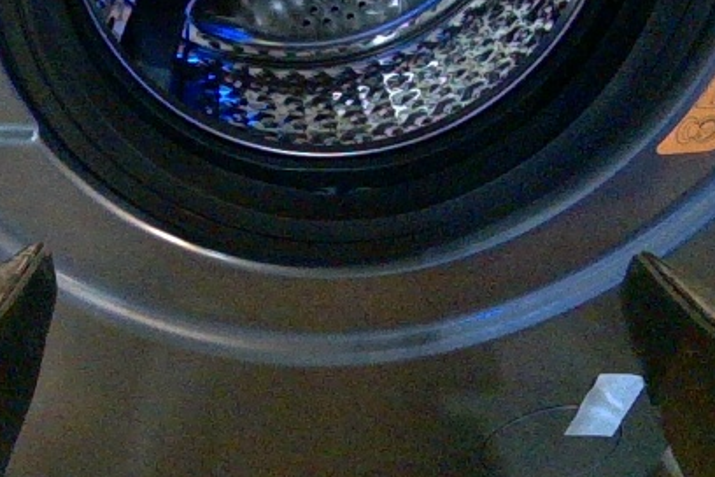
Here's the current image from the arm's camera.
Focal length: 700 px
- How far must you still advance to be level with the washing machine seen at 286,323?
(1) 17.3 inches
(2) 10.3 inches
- 2
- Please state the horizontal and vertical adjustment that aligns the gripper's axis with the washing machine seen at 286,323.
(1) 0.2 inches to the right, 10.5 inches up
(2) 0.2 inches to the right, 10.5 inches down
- 2
